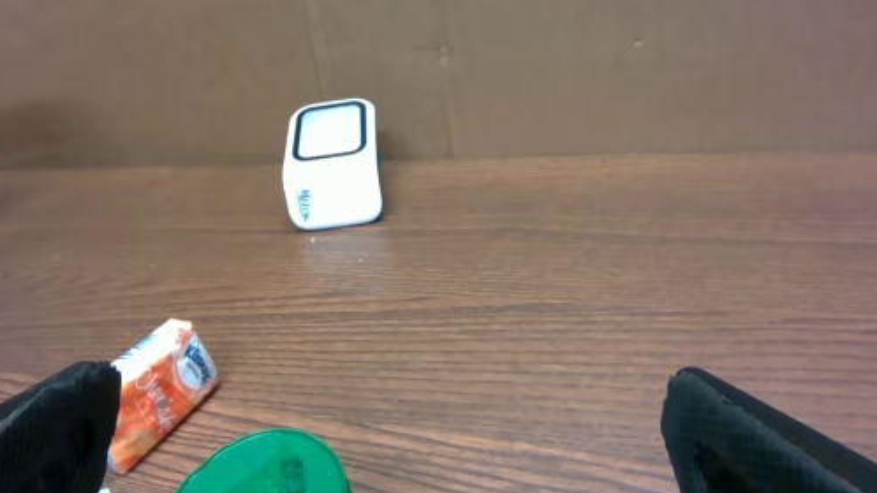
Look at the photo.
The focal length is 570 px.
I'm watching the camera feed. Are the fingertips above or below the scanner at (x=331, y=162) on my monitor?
In the camera image, the fingertips are below the scanner at (x=331, y=162).
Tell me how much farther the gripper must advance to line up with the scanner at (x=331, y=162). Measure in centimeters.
Estimated 41.5cm.
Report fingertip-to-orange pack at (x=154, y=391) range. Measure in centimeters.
28.4cm, roughly.
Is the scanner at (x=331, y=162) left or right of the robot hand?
Going by the photo, left.
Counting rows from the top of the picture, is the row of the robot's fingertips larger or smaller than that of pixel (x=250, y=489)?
The row number is smaller for the robot's fingertips.
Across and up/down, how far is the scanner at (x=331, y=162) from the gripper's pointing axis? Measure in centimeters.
Go 5.9cm left and 13.0cm down.
